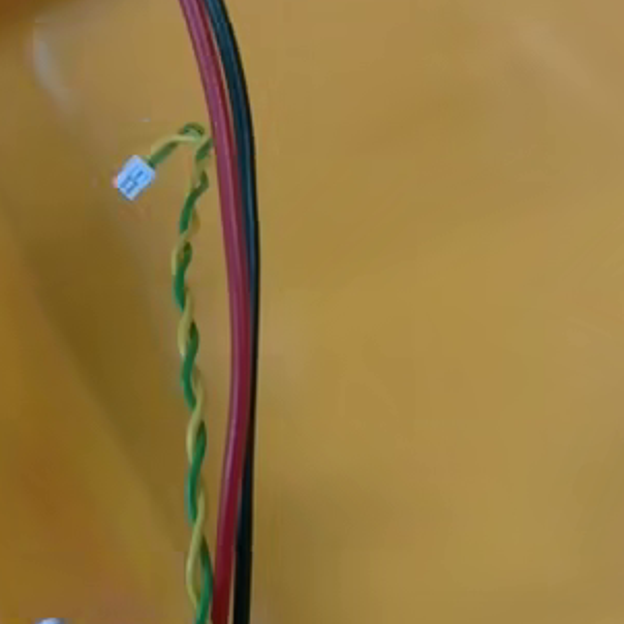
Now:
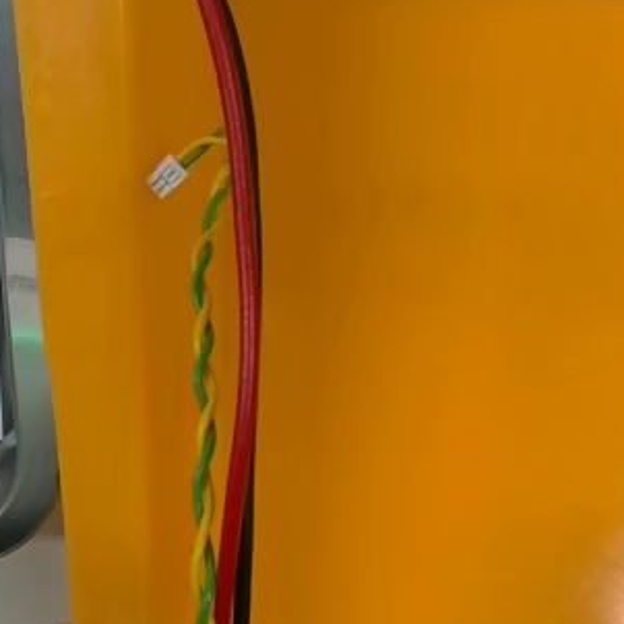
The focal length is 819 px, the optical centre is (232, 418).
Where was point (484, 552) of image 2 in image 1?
[424, 512]
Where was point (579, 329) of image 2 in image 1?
[398, 267]
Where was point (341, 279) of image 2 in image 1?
[163, 306]
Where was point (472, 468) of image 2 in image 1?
[368, 435]
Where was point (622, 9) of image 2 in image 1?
out of view
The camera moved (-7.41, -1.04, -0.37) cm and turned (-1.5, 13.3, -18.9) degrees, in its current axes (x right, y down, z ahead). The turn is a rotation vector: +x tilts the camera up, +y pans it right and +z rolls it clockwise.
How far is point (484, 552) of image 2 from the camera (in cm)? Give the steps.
In image 1: (424, 512)
Lens distortion: small
Without the rotation = (424, 512) rotated by (1.5, -13.3, 18.9) degrees = (198, 514)
Disparity in x = 198 − 484 = -286 px
Pixels from centre = 198 − 232 = -34 px
Depth = (focal length × move right − pixels from centre × move ahead) / disparity = (819 × (-7.41) − (-34) × (-0.37)) / (-286) = (-6068.79 − 12.58) / (-286) = -6081.37 / (-286) = 21.3 cm
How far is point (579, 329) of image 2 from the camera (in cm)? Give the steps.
In image 1: (398, 267)
Lens distortion: small
Without the rotation = (398, 267) rotated by (1.5, -13.3, 18.9) degrees = (252, 279)
Disparity in x = 252 − 579 = -327 px
Pixels from centre = 252 − 232 = 20 px
Depth = (focal length × move right − pixels from centre × move ahead) / disparity = (819 × (-7.41) − 20 × (-0.37)) / (-327) = (-6068.79 − (-7.4)) / (-327) = -6061.39 / (-327) = 18.5 cm
